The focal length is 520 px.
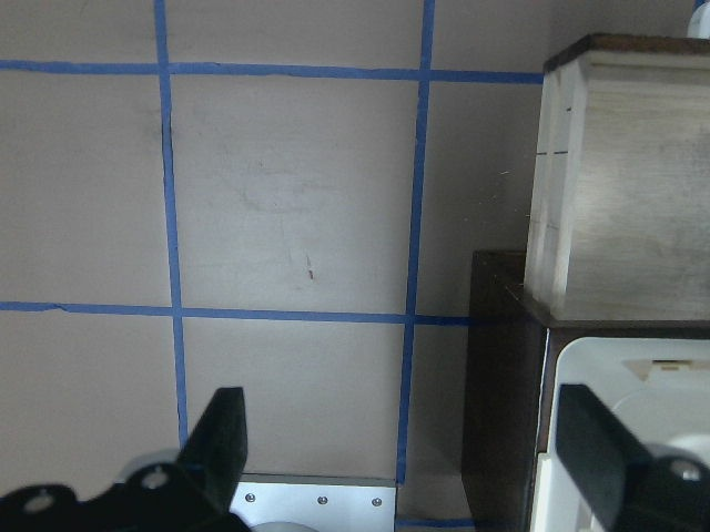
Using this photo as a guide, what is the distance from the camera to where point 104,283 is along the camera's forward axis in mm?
527

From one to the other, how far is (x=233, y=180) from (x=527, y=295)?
0.292 m

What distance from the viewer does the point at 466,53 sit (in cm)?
47.0

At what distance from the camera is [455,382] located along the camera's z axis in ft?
1.802

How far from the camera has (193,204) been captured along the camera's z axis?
1.660ft

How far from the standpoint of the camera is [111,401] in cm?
55.9

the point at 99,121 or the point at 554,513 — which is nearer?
the point at 554,513

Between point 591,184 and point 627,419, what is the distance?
0.183m

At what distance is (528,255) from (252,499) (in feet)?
1.327

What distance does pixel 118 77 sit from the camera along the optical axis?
1.566 ft

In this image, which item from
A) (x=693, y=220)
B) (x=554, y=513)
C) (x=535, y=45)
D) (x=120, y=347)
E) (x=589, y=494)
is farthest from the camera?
(x=120, y=347)

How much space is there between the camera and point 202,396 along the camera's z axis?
0.556 m

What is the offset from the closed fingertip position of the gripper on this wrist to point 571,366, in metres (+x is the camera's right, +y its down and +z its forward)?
(0.113, 0.023, 0.152)

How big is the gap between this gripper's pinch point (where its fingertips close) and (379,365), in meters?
0.392

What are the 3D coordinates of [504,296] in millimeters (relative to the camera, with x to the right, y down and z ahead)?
(109, 25, 404)

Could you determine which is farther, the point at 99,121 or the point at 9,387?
the point at 9,387

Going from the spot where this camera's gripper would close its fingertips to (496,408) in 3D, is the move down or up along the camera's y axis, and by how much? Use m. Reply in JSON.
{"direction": "down", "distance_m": 0.078}

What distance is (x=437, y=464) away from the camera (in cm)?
57.4

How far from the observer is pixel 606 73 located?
0.324 meters

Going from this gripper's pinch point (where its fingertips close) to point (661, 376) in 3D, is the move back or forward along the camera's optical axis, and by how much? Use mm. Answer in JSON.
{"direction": "forward", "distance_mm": 116}

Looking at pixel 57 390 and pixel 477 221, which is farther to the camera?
pixel 57 390

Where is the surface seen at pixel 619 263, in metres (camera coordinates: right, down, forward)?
(0.190, -0.001, 0.386)

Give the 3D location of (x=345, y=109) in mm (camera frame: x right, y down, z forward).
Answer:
(-17, -144, 483)

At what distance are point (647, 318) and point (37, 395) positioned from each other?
60.0cm

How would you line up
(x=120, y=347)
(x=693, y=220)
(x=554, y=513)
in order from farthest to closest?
(x=120, y=347) → (x=693, y=220) → (x=554, y=513)

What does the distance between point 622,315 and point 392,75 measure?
28.4 centimetres

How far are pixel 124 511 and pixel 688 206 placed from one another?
1.340 feet
